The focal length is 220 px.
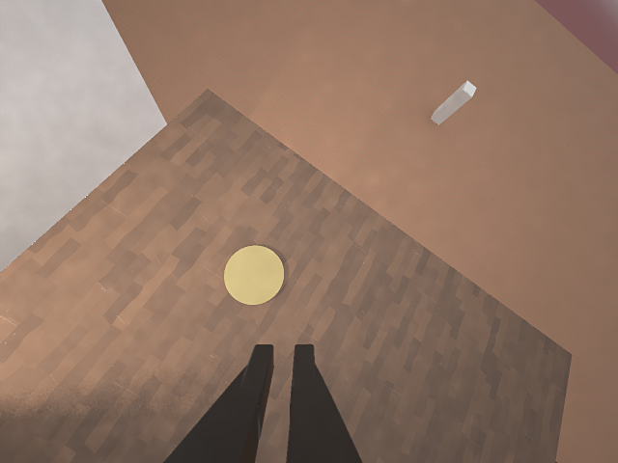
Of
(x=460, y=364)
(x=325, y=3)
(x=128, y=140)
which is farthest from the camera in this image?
(x=325, y=3)

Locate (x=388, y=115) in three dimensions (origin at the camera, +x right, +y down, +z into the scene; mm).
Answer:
(615, -898, 1724)

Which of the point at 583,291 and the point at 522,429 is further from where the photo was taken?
the point at 583,291

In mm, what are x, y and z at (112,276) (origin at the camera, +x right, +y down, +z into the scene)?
(-289, 66, 329)

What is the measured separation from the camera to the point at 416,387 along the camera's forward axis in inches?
15.96

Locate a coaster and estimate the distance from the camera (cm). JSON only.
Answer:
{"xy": [254, 275], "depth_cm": 37.4}

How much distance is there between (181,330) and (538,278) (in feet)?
8.01

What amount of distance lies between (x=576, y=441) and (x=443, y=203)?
1.82 meters

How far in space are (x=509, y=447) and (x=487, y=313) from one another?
0.787 ft

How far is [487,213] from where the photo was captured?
5.762 ft

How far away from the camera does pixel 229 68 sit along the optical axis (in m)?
1.47

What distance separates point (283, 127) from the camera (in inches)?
57.91

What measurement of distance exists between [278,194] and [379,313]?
294 mm

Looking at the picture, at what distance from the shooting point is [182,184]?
0.38 m

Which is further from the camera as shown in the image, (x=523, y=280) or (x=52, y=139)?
(x=523, y=280)

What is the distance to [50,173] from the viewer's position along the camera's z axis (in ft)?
1.66

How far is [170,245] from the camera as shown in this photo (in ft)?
1.17

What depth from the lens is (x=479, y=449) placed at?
1.343 ft
